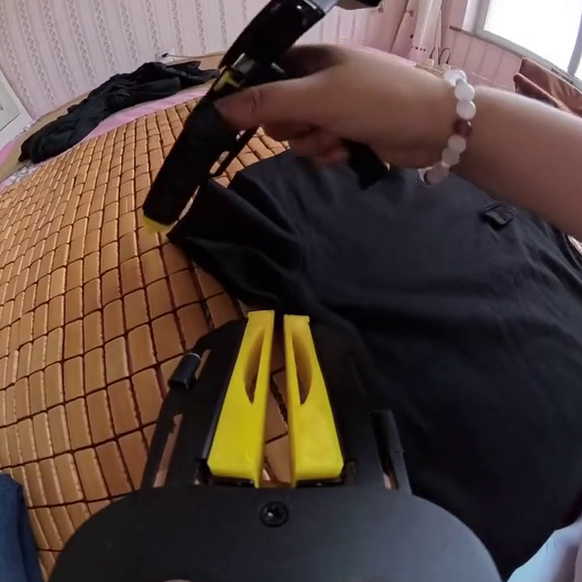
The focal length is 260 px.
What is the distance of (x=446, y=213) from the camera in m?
0.310

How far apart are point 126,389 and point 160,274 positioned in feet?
0.400

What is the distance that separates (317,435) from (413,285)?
0.709 feet

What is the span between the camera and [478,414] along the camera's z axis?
17.7cm

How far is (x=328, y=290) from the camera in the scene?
235 mm

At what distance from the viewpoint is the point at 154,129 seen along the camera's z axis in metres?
0.471

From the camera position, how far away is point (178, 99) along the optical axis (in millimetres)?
604

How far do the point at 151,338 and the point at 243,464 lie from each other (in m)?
0.191

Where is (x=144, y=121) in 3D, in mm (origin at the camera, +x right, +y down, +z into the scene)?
(-366, -438, 511)

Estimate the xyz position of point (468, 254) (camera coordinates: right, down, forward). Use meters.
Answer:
(0.218, -0.048, 0.271)

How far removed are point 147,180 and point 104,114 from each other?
579 millimetres

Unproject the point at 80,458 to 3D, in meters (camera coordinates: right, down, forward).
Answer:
(-0.181, 0.140, 0.144)

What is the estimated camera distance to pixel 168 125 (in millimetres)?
474

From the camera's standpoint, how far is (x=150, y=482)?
0.049 m

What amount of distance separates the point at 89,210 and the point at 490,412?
1.881 ft

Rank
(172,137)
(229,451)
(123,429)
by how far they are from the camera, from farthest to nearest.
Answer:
(172,137), (123,429), (229,451)

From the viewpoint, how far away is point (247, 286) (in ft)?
0.769

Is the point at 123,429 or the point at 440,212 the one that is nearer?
the point at 123,429

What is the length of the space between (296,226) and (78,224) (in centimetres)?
32.6

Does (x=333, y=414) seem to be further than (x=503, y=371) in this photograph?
No

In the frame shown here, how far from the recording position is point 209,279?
246mm

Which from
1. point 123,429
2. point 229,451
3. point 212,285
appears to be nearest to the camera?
point 229,451

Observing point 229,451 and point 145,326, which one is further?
point 145,326
